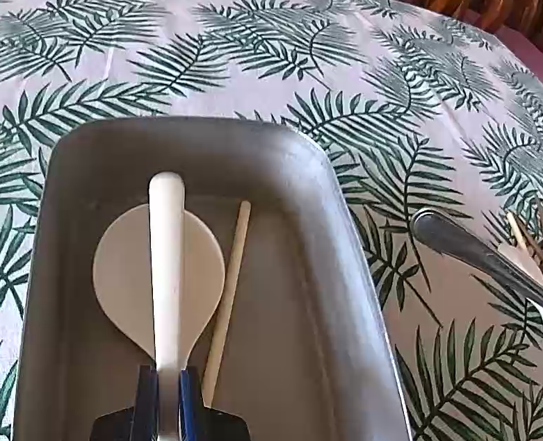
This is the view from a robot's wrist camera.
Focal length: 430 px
Question: What depth would a depth sensor at the camera report for the point at (335, 428)?
A: 22 mm
B: 84 mm
C: 43 mm
D: 166 mm
Answer: D

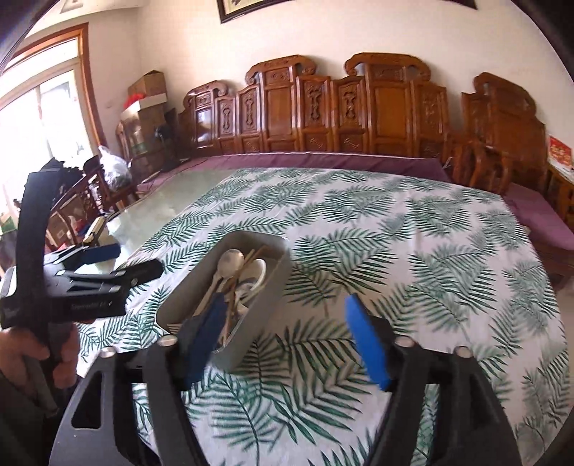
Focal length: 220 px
Question: What depth would a depth sensor at the camera report for the point at (373, 236)?
A: 389 mm
B: 250 mm
Answer: A

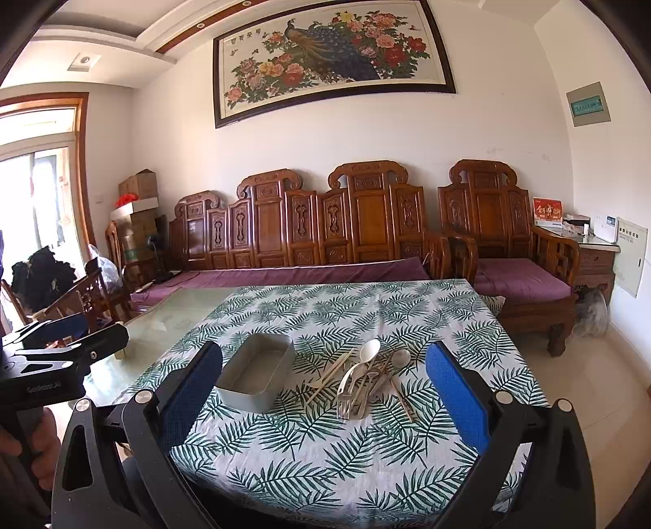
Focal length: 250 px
Question: What depth would a depth sensor at the camera report for the point at (283, 302)?
A: 308 mm
B: 181 mm
C: 886 mm
D: 522 mm
Answer: C

